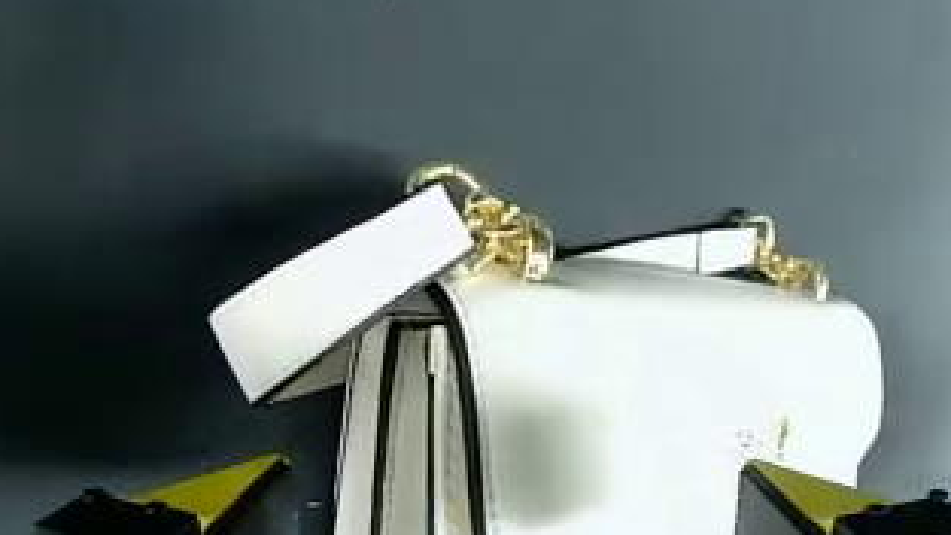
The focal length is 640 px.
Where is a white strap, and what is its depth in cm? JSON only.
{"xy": [311, 302], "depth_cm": 10.7}
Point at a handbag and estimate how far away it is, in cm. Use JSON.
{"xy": [554, 421], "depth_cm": 12.3}
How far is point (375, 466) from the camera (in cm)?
14.0
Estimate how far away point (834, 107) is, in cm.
29.5
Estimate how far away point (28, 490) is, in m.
0.11
